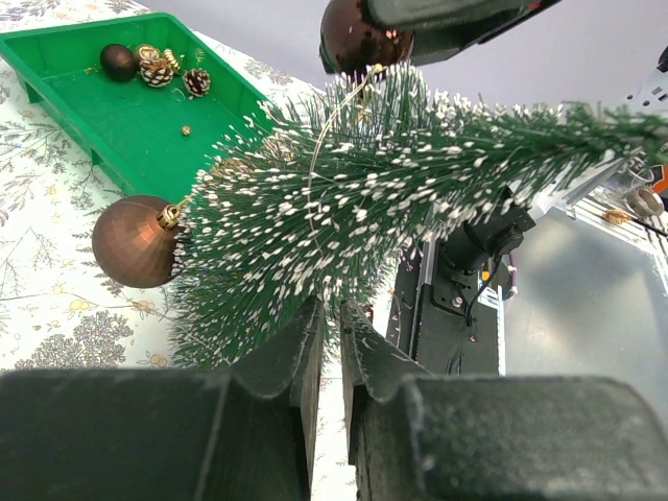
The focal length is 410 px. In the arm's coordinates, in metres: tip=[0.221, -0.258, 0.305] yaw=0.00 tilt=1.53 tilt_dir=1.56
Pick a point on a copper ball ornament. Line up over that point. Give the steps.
Copper ball ornament: at (353, 46)
Spot straight below the gripper: (228, 462)
Offset right in the image ≈ -0.012 m, ignoring height (the point only appears right of the landing spot because of the viewpoint)
Offset up in the image ≈ 0.077 m
Image right, in the arm's axes = (cos(yaw), sin(yaw)) = (cos(0.00), sin(0.00)) = (1.000, 0.000)
Image up, in the arm's axes = (-sin(yaw), cos(yaw)) = (0.000, 1.000)
Move = offset right × image right + offset up × image up = -0.012 × (1.000, 0.000) + 0.077 × (0.000, 1.000) = (-0.012, 0.077) m
Target = tip + move = (0.221, -0.258) + (-0.012, 0.077) = (0.209, -0.181) m
Length of the move = √((-0.012)² + 0.077²) = 0.078 m
Lined up already (within 0.02 m)? 0.078 ≥ 0.02, so no
